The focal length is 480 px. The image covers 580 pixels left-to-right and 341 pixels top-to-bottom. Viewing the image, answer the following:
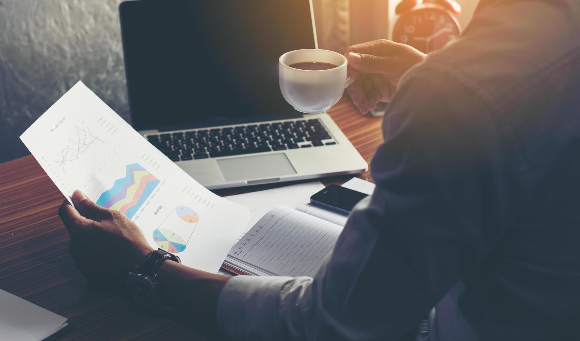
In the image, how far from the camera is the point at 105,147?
0.77 meters

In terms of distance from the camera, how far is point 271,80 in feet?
3.89

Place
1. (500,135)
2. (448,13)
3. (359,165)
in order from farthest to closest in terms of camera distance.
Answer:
(448,13), (359,165), (500,135)

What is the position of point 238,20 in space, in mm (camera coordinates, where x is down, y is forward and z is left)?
(-358, 1132, 122)

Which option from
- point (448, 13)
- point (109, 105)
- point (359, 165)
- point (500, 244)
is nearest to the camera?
point (500, 244)

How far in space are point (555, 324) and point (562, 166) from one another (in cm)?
19

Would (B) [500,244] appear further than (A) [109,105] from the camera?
No

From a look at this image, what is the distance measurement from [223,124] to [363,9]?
67 centimetres

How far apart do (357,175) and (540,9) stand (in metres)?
0.61

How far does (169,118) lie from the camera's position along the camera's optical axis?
1.13 meters

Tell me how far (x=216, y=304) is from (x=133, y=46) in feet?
2.34

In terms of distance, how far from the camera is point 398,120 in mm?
416

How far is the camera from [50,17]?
1451 millimetres

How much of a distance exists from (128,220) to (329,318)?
13.9 inches

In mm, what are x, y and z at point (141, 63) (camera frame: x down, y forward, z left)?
(-246, 1090, 341)

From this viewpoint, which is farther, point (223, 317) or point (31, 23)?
point (31, 23)

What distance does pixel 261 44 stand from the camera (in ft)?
3.80

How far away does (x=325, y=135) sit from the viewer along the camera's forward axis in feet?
3.61

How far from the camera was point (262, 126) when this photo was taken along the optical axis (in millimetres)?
1117

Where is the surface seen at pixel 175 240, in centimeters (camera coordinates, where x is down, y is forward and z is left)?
(11, 75, 18)

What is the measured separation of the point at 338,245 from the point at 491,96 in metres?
0.20

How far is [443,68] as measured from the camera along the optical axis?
15.4 inches

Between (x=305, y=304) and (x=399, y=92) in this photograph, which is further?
(x=305, y=304)
